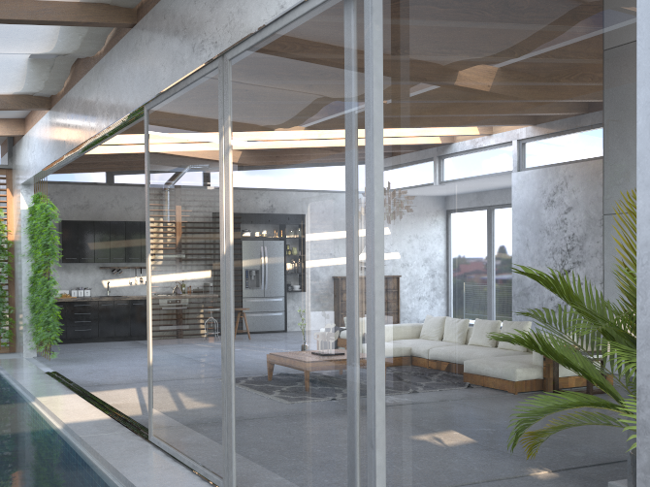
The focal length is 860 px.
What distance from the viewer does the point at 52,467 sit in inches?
248

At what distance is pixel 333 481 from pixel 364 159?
153cm

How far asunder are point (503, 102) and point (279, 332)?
2011mm

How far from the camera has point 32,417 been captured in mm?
8403

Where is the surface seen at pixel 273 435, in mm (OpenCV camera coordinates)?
(-286, 1056, 4690)

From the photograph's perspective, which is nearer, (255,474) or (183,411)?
(255,474)

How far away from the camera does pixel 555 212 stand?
2843 millimetres

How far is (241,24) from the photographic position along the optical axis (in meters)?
5.07

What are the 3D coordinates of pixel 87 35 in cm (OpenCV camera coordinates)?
(-219, -192, 800)

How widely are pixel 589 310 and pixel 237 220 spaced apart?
2.84 meters

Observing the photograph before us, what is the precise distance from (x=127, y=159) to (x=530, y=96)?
12.8m

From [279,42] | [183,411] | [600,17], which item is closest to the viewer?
[600,17]

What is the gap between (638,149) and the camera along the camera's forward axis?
2.41 m

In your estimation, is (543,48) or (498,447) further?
(498,447)

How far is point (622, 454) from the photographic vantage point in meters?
2.57

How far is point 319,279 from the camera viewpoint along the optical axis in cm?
419

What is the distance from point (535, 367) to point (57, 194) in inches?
578

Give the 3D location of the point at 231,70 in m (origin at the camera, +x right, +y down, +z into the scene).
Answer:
(-0.57, -1.05, 5.26)

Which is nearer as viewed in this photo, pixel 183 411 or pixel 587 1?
pixel 587 1

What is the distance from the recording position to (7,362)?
12806 mm

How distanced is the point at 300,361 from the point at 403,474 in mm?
941

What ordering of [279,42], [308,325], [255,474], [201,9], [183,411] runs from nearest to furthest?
[308,325] < [279,42] < [255,474] < [201,9] < [183,411]

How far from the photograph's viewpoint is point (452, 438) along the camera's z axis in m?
3.34
